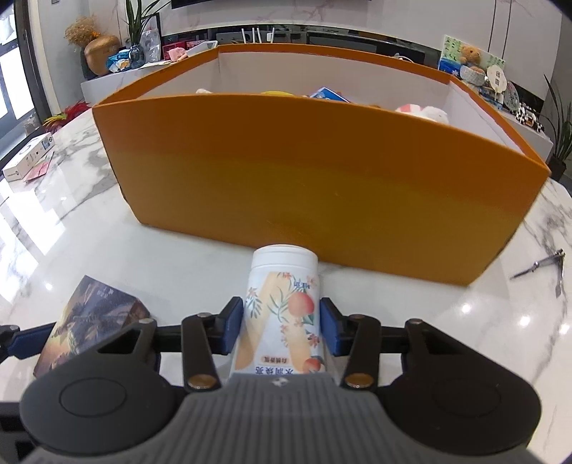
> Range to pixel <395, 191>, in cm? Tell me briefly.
Measured from the camera, pixel <395, 191> is 12.6cm away.
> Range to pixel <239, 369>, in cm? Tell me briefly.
Measured from the camera, pixel <239, 369> is 9.8cm away.
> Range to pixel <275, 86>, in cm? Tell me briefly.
Measured from the camera, pixel <275, 86> is 27.1cm away.
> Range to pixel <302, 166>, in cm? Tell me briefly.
Measured from the camera, pixel <302, 166> is 12.8cm away.
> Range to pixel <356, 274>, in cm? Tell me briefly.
Measured from the camera, pixel <356, 274> is 17.6cm away.
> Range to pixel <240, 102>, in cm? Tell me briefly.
Measured from the camera, pixel <240, 102> is 11.0cm away.
